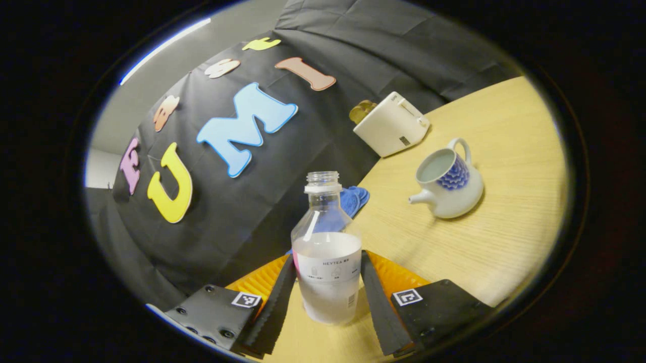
Query: how far away is the spot at [328, 128] from the camera in this shot
Measure in mm.
Result: approximately 557 mm
Query: Under 50 mm from the camera, the spot at [378, 262]? Reply YES or NO.
Result: NO
Query: Between the spot at [376, 203] and the spot at [309, 101], what's closest to the camera?
Result: the spot at [376, 203]
